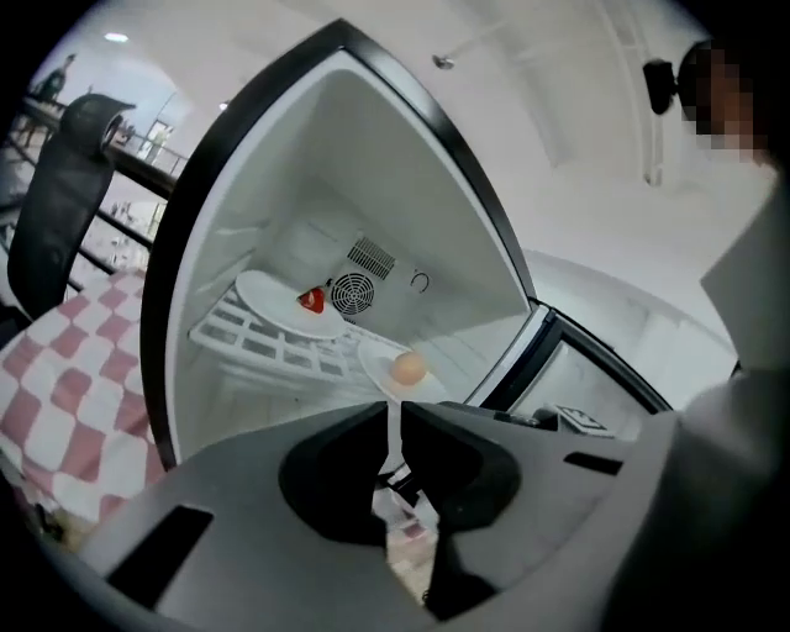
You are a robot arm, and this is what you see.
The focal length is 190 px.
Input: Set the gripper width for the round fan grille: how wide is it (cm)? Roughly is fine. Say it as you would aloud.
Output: eight centimetres
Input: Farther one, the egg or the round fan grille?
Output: the round fan grille
